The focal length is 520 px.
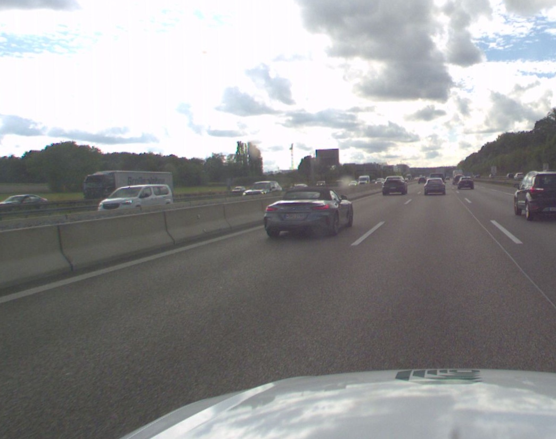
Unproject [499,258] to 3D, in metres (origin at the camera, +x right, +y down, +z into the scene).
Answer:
(3.92, 0.74, 8.59)

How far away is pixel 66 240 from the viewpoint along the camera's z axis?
428 inches

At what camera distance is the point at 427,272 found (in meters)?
7.90

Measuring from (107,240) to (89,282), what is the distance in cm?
258

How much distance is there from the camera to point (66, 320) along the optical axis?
6.87 meters

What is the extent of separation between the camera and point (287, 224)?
11821 millimetres

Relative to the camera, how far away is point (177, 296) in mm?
7656

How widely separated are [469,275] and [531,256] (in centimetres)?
197

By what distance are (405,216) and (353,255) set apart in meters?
9.84

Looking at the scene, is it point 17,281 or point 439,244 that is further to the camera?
point 439,244

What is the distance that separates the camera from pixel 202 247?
1295 cm

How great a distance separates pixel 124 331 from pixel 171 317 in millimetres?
605

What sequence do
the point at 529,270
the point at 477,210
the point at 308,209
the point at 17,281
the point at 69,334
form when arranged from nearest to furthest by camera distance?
the point at 69,334 → the point at 529,270 → the point at 17,281 → the point at 308,209 → the point at 477,210

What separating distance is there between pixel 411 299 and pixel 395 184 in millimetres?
37196

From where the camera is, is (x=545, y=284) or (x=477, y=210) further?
(x=477, y=210)

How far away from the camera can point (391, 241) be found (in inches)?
475

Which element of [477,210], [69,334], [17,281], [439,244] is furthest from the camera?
[477,210]

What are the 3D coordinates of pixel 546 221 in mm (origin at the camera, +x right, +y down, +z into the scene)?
(8137, 138, 14319)

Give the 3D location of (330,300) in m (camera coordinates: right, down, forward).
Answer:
(0.72, 1.00, 6.64)

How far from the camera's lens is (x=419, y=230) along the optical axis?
14083 millimetres

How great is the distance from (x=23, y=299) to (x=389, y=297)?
16.4 ft

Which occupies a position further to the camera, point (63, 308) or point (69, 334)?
point (63, 308)

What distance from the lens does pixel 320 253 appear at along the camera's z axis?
1074 cm
